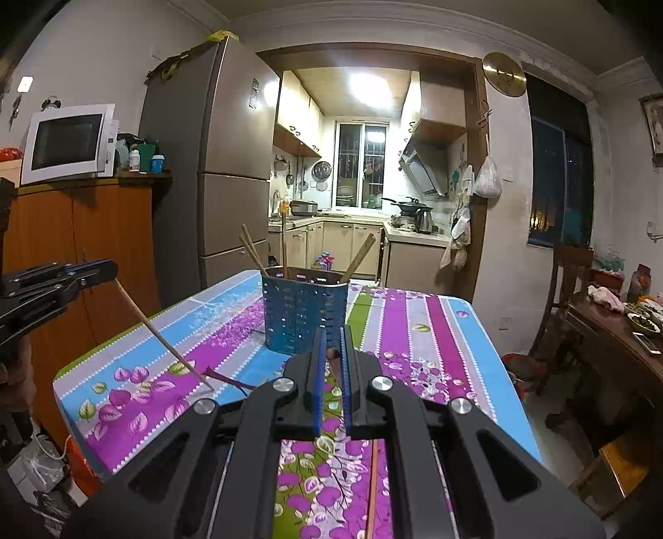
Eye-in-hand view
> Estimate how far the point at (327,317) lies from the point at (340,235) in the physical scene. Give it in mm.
2914
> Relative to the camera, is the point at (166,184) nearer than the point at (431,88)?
yes
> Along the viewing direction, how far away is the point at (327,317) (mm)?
405
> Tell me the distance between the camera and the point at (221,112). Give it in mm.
856
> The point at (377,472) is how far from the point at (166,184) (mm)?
1264
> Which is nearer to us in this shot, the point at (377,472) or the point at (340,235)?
point at (377,472)
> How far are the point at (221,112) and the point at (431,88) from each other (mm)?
1479
